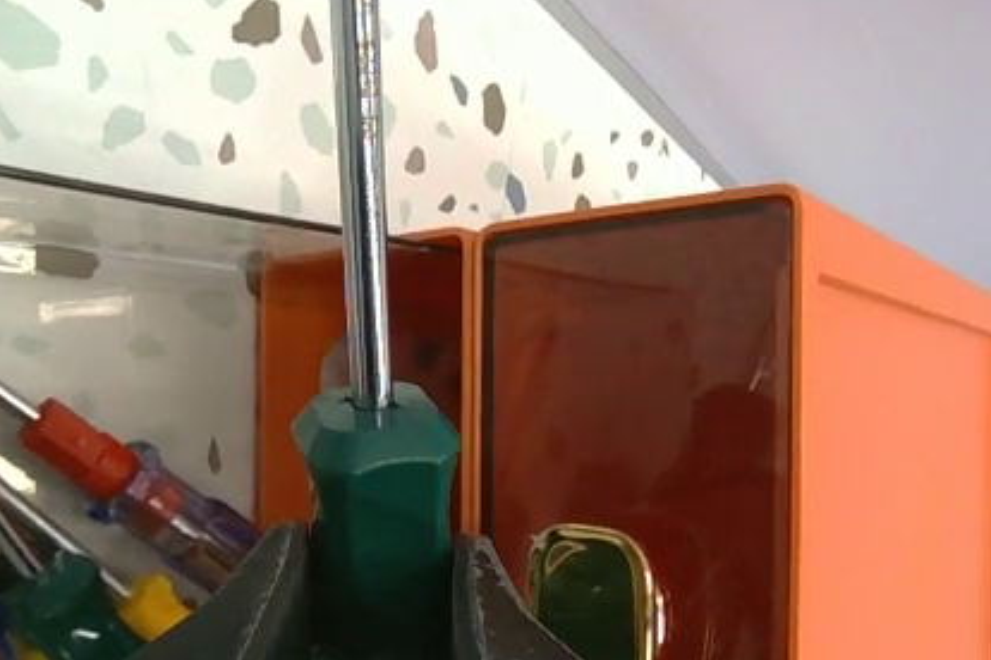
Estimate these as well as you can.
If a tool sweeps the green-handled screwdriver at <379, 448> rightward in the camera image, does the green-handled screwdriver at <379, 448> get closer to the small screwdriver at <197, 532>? no
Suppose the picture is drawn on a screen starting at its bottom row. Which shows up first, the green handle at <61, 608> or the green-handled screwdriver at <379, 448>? the green handle
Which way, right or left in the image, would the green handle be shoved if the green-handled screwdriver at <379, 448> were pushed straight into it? left
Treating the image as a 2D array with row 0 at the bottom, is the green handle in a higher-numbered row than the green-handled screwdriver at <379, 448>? no
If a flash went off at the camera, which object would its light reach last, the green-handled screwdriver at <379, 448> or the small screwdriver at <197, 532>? the small screwdriver
